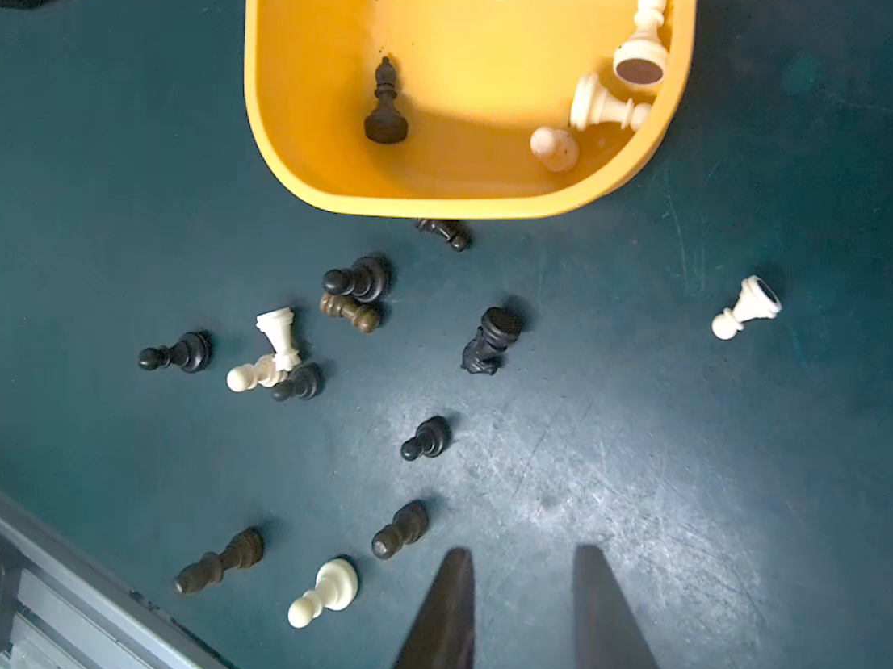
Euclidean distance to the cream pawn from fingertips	0.144 meters
